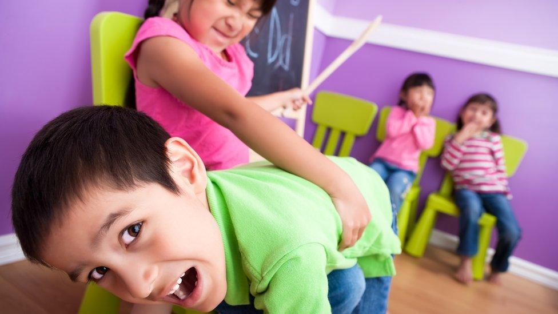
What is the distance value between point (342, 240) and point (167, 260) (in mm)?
297

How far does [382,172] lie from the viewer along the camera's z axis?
6.48 feet

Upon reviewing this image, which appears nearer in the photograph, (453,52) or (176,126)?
(176,126)

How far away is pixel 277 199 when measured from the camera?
1.80ft

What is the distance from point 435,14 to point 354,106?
0.63 meters

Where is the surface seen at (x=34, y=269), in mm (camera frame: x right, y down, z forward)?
(-645, 295, 1063)

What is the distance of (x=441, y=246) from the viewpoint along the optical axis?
214 centimetres

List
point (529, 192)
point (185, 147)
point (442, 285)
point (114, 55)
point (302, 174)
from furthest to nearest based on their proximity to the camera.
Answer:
point (529, 192), point (442, 285), point (114, 55), point (302, 174), point (185, 147)

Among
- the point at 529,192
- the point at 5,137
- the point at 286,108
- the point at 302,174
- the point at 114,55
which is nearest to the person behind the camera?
the point at 302,174

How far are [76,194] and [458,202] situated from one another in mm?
1810

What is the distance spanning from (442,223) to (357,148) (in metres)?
0.61

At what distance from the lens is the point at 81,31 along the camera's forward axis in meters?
1.04

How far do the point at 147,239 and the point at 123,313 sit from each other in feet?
2.11

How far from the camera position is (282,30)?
1350mm

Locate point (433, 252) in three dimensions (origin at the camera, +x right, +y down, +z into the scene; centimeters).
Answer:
(77, 48, 203)

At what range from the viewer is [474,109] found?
198 centimetres

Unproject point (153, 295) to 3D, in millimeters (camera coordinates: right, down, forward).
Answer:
(-145, 160, 467)

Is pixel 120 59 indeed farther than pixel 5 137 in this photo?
No

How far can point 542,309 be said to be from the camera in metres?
1.62

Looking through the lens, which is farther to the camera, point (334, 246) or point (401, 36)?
point (401, 36)

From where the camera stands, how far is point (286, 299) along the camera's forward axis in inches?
19.3

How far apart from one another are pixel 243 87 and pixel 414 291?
1.02 meters

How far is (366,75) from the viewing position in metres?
2.28
